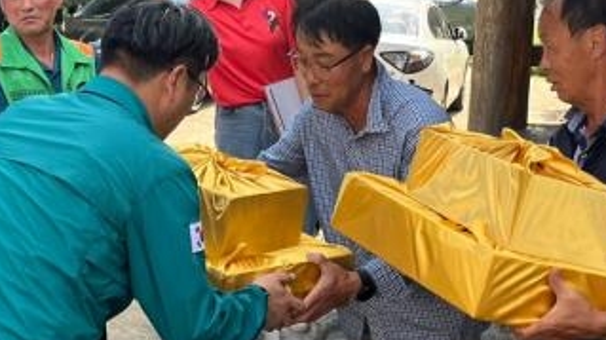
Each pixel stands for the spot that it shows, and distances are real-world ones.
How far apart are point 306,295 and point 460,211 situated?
564 millimetres

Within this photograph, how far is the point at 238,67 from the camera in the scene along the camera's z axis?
4.41 m

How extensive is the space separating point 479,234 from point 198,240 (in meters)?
0.55

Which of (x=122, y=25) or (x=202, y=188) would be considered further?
(x=202, y=188)

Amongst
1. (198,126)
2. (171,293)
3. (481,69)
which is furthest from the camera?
(198,126)

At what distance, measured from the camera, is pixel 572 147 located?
2.42 metres

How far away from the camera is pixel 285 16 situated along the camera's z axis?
177 inches

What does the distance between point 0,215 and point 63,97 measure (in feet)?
0.82

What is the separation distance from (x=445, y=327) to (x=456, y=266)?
2.38 feet

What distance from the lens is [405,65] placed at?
10477 millimetres

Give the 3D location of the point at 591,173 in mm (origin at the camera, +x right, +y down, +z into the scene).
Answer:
(639, 10, 2207)

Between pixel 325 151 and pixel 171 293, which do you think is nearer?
pixel 171 293

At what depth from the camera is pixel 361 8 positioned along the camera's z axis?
253 cm

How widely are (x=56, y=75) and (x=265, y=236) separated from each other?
1.39 metres

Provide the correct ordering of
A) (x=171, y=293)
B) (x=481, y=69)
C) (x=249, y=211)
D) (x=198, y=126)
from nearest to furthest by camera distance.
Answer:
(x=171, y=293), (x=249, y=211), (x=481, y=69), (x=198, y=126)

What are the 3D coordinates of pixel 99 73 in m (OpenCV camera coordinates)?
(-0.40, -0.20, 2.08)

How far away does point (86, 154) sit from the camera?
1853 mm

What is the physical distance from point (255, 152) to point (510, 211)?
8.49 ft

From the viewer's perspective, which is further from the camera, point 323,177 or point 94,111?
point 323,177

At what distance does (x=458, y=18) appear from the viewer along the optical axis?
16.8 meters

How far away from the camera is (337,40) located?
2505 millimetres

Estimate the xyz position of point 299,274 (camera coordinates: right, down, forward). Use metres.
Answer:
(-0.01, 0.26, 2.53)

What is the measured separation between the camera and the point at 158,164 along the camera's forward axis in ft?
6.17
